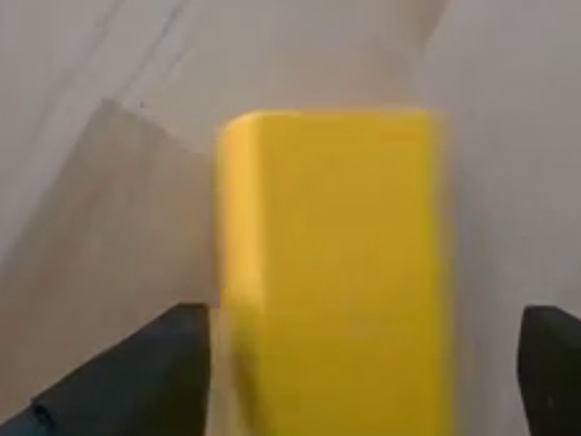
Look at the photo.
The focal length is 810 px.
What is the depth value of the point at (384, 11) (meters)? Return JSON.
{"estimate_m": 0.139}
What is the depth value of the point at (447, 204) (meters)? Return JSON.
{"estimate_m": 0.140}
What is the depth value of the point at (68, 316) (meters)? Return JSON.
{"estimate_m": 0.117}
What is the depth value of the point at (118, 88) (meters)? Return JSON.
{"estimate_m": 0.123}
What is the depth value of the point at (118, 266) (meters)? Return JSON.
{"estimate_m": 0.120}
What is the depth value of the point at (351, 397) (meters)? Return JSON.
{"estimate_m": 0.108}
